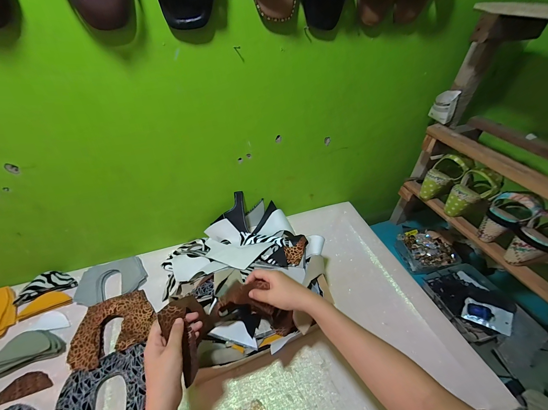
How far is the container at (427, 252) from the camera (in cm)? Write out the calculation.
Edge pixels: (397, 252), (456, 252)
Physical size ~ 20.9 cm
Size in pixels = 456 - 397 = 59 px
Focal length ~ 240 px
Depth = focal length * physical size / size in pixels = 240 * 20.9 / 59 = 85.0 cm
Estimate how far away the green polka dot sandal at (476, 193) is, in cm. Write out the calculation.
Edge pixels: (444, 212), (502, 176)
Physical size ~ 18.3 cm
Size in pixels = sqrt((502 - 444)**2 + (212 - 176)**2) = 68 px
Depth = focal length * physical size / size in pixels = 240 * 18.3 / 68 = 64.6 cm
